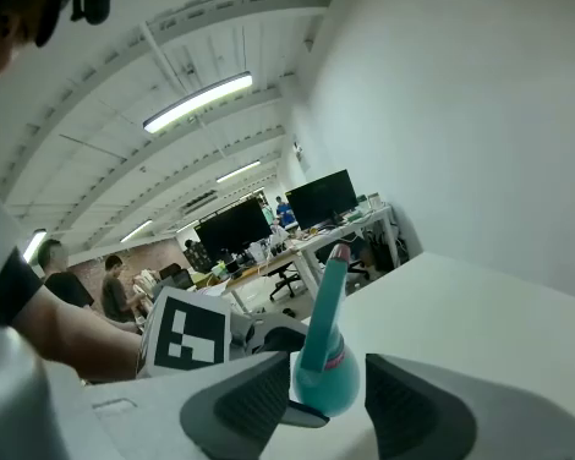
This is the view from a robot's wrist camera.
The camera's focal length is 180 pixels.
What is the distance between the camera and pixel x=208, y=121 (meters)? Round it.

2.64m

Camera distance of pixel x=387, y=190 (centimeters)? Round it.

161cm

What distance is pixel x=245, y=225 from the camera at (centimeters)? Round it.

166cm

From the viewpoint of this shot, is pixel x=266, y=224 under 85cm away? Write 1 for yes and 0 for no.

0

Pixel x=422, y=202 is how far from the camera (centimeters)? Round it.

121cm

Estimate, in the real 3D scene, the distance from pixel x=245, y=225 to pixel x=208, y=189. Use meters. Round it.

4.19m

